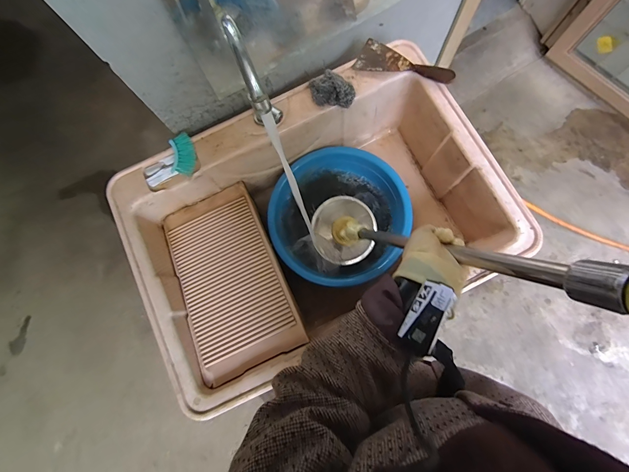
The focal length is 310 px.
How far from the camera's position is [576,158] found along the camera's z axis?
1453mm

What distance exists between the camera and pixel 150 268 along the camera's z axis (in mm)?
662

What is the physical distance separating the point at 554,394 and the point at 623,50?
4.703 ft

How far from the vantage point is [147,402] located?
4.324ft

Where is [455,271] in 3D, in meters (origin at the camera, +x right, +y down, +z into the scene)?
(0.161, 0.041, 0.356)

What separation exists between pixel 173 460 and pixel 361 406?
4.648ft

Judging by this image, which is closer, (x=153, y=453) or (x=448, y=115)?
(x=448, y=115)

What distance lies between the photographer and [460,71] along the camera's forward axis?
1.518 metres

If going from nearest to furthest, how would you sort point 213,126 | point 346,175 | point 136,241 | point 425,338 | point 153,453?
point 425,338
point 136,241
point 213,126
point 346,175
point 153,453

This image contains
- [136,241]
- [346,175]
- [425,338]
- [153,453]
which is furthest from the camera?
[153,453]

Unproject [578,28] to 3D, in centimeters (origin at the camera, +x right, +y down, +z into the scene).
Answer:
(117.4, -92.5, 138.2)

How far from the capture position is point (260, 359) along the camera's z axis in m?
0.635

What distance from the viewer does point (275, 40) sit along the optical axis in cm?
63.0

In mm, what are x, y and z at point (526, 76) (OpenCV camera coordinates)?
(1058, -793, 1548)

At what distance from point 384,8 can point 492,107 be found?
1.077 metres

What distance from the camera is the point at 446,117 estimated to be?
0.676 m

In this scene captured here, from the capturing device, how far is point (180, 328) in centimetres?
64.2

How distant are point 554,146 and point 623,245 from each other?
52.9cm

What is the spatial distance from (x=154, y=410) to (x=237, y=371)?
96.3cm

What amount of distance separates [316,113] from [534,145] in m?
1.327

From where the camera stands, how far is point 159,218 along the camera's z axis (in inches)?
30.05

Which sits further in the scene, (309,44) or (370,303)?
(309,44)

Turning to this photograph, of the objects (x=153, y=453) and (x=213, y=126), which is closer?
(x=213, y=126)
